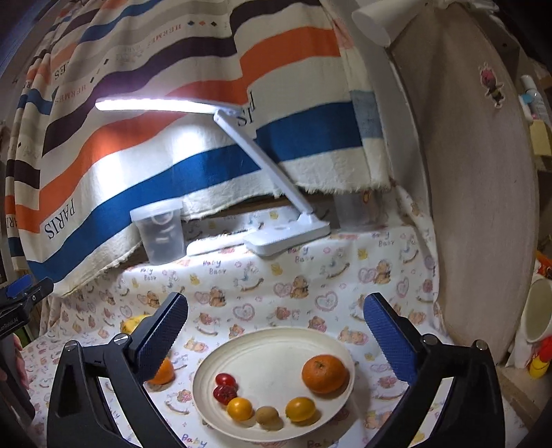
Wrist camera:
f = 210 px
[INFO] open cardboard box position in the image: Not in frame.
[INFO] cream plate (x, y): (276,348)
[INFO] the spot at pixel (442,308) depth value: 252 mm.
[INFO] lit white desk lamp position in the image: (286,238)
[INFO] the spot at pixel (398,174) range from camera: 321 mm.
